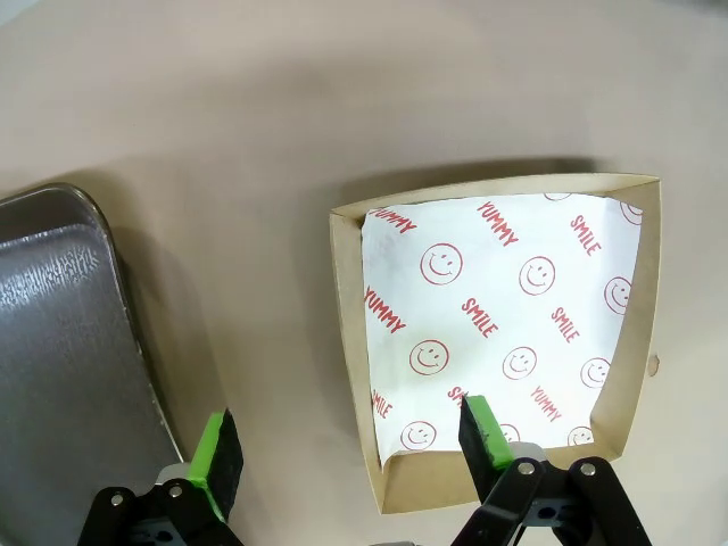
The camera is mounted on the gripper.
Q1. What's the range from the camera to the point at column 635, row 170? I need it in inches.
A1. ~6.3 in.

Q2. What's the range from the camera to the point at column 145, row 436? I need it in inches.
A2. ~7.3 in.

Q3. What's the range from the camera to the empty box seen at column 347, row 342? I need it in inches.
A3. ~6.1 in.

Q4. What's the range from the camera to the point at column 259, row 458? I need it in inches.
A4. ~7.9 in.

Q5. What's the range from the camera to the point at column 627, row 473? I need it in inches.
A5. ~8.7 in.

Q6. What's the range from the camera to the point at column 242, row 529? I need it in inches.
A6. ~8.6 in.

